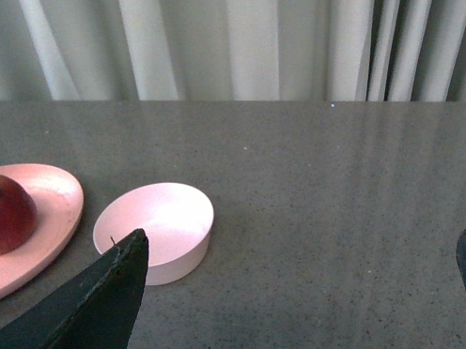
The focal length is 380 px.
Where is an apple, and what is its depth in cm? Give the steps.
Position in the image: (3, 208)
Edge pixels: (4, 175), (4, 252)
Size in pixels = 252 − 175 = 77 px
Physical size ≈ 8.1 cm
Depth = focal length × physical size ÷ size in pixels = 380 × 8.1 ÷ 77 = 40.0 cm
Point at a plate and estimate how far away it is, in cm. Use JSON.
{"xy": [55, 191], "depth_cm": 48.2}
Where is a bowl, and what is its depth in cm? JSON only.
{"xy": [174, 212], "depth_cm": 43.7}
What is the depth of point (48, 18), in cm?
64.1
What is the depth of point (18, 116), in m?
0.684
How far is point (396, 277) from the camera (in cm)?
37.4
